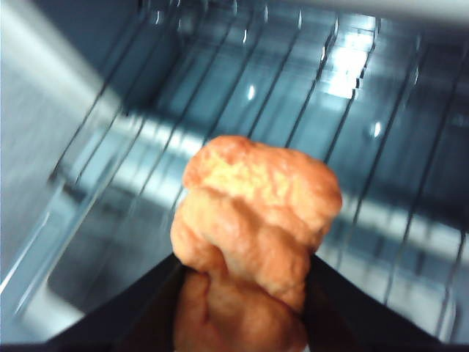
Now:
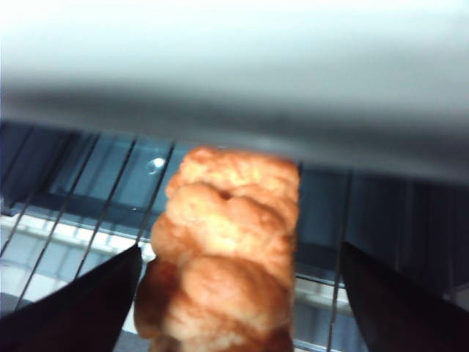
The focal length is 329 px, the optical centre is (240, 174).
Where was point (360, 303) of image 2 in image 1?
on the gripper
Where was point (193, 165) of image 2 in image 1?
moved
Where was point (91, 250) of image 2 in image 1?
hidden
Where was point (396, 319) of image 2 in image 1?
on the gripper
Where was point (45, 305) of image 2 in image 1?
on the gripper
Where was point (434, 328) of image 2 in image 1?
on the gripper
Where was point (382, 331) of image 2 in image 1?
on the gripper
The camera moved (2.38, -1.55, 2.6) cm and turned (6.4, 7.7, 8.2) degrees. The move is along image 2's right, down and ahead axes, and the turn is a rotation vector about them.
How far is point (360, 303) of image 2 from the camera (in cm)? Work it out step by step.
Same point in image 1: it moves with the camera, so can't triangulate
Depth ~ 10.5 cm
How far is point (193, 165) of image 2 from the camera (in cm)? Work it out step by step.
Same point in image 1: it moved, so can't triangulate
Depth ~ 12.0 cm
